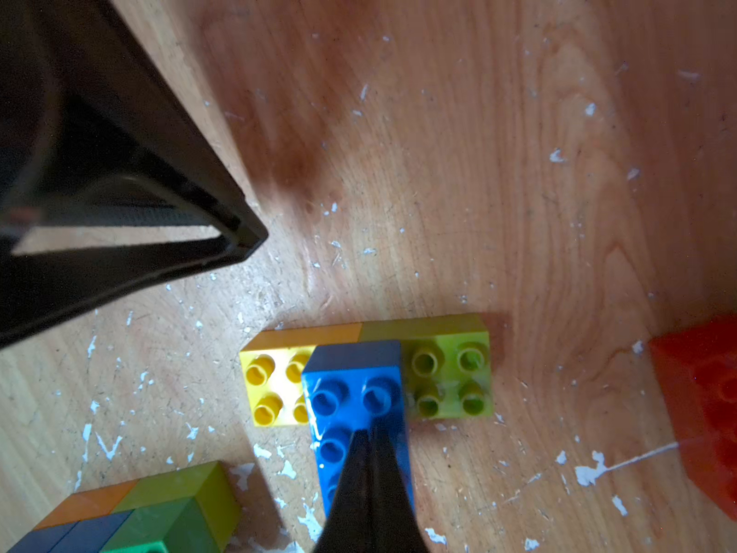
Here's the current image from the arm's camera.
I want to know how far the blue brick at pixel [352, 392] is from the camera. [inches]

3.8 in.

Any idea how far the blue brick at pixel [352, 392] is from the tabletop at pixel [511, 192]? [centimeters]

9.1 cm.

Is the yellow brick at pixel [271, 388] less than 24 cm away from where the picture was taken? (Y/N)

Y.

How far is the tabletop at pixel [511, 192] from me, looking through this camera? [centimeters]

12.0 cm.

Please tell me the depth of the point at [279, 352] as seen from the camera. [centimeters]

12.4 cm.

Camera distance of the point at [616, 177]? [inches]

4.5 in.

